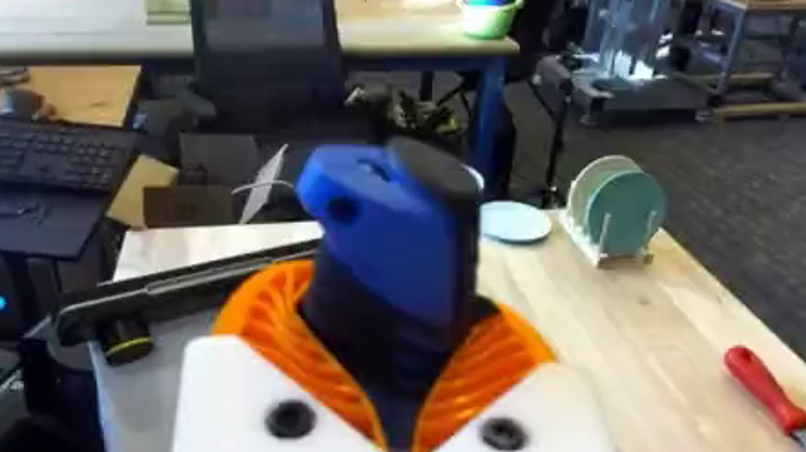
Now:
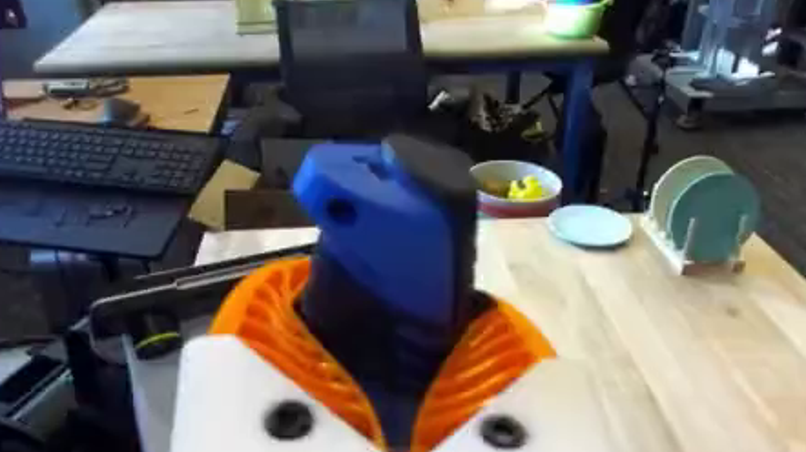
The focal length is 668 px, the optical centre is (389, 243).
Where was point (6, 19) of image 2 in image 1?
out of view
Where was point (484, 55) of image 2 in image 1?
[400, 52]
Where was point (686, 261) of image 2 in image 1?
[601, 254]
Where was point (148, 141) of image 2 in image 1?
[60, 135]
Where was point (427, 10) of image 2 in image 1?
[342, 5]
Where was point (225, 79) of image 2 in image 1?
[136, 70]
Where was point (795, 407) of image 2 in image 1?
[701, 386]
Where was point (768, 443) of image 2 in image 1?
[680, 421]
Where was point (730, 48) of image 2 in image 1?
[627, 51]
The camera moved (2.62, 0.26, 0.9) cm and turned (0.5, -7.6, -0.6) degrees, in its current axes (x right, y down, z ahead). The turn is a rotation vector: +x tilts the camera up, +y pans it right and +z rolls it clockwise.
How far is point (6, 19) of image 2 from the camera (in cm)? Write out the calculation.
In image 1: out of view, so can't triangulate
Estimated depth ≈ 149.2 cm
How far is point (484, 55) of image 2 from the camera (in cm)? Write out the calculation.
In image 1: (400, 52)
Lens distortion: small
Corrected for the turn = (400, 52) rotated by (-0.5, 7.6, 0.6) degrees = (491, 57)
Parallax in x = 491 - 484 = 7 px, too small to triangulate
Estimated depth ≈ 199.5 cm
